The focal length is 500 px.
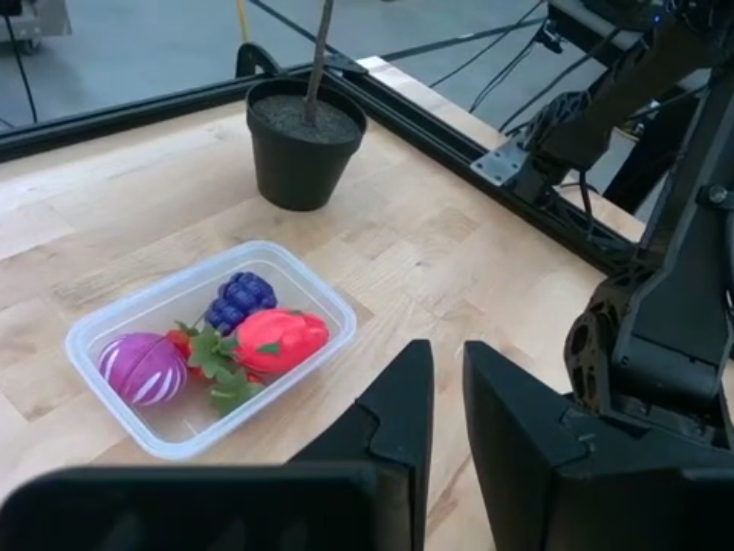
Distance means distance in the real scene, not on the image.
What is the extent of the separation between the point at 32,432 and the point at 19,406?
2.2 cm

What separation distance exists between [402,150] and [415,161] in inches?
1.04

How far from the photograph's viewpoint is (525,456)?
0.215 feet

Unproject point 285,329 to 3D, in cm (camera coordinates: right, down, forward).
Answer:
(-5.7, 3.9, 35.7)

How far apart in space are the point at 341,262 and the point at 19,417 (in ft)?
0.930

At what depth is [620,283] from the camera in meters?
0.274

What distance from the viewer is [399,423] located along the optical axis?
2.68 inches

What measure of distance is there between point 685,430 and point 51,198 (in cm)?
52.5

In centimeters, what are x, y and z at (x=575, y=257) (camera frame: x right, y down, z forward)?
(27.1, -2.3, 62.1)

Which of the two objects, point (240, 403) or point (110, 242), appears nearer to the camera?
point (240, 403)

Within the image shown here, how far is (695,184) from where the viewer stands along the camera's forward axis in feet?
0.829

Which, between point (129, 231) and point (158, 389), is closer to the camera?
point (158, 389)

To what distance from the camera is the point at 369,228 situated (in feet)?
1.823

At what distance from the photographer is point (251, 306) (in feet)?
1.255

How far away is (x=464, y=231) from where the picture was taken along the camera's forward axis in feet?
1.965

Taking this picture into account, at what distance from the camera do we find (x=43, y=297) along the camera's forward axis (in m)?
0.398

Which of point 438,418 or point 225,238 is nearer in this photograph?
point 438,418

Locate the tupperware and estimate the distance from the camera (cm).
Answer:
(104, 329), 34.3 cm
